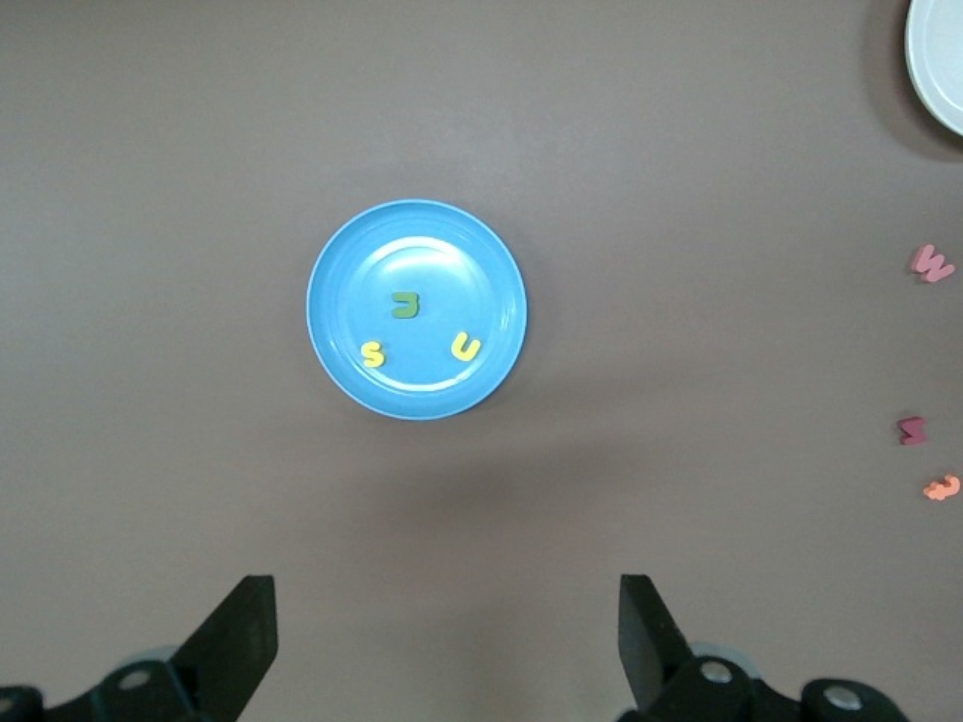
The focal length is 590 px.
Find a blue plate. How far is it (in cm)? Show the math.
Position in the image: (416, 289)
Opposite edges: (307, 309), (525, 309)
Apparent size = 525 - 307 = 218 px
Real size ≈ 19.7 cm
Distance from the camera = focal length * real size / apparent size = 590 * 19.7 / 218 = 53.3 cm
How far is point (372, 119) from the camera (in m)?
0.52
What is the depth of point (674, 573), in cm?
58.9
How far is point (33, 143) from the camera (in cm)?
52.6
